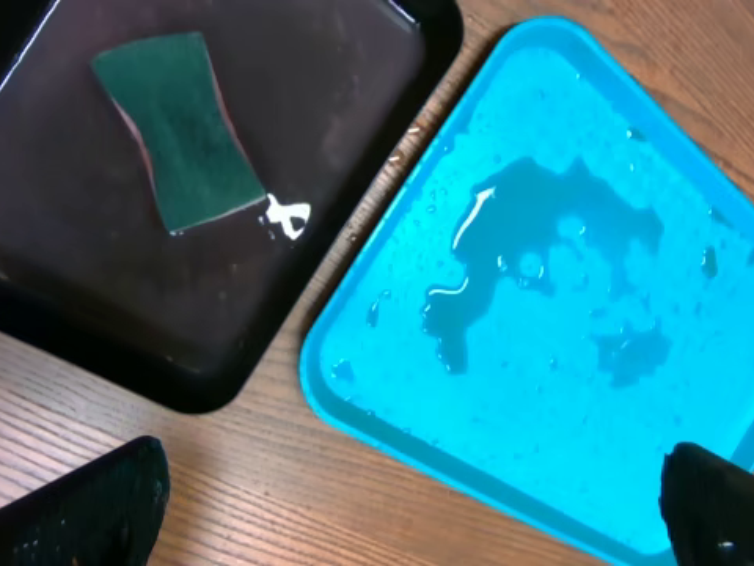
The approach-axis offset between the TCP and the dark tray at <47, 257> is 18 cm.
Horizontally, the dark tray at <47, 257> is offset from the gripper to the left.
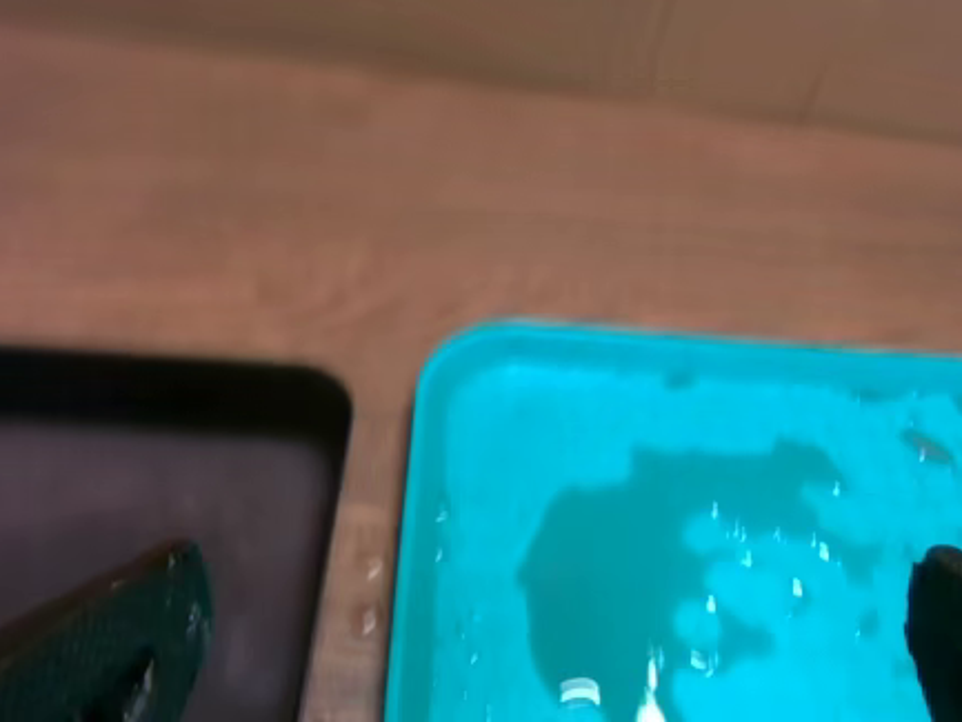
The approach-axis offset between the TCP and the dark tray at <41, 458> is 15 cm.
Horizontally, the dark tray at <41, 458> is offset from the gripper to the left.
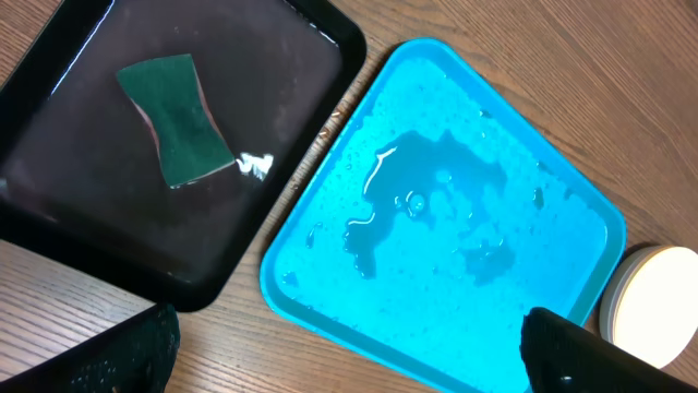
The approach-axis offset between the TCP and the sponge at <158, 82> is 19 cm.
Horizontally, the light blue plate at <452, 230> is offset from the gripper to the right.
